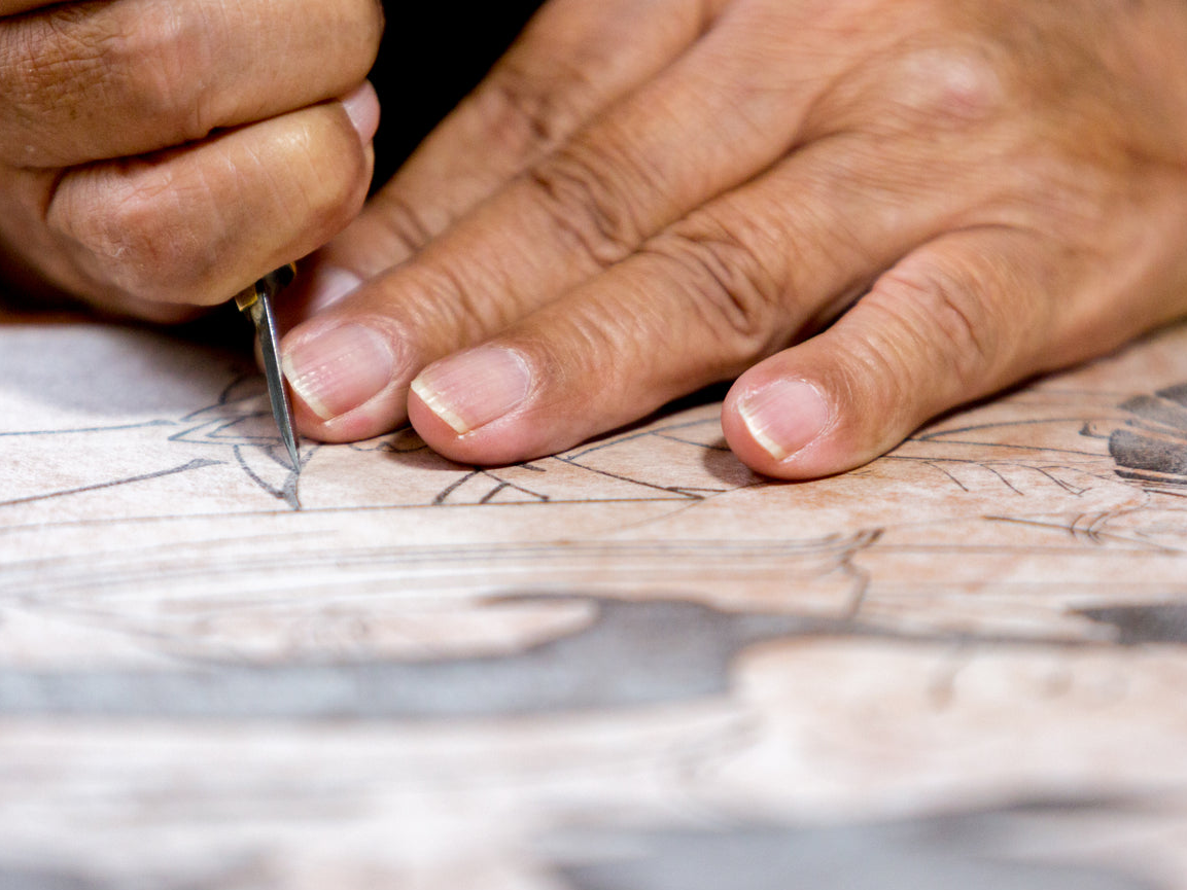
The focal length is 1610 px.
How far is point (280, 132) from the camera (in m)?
0.210
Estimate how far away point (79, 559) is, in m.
0.176
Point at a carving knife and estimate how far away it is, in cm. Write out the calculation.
Pixel: (273, 351)
Endpoints: (260, 279), (293, 470)
Size in the image = sqrt((293 - 260)**2 + (470 - 279)**2) = 194 px
Physical size ~ 2.6 cm
Distance from the camera = focal length * physical size / size in the image = 1610 * 2.6 / 194 = 21.6 cm
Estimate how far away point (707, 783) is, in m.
0.144
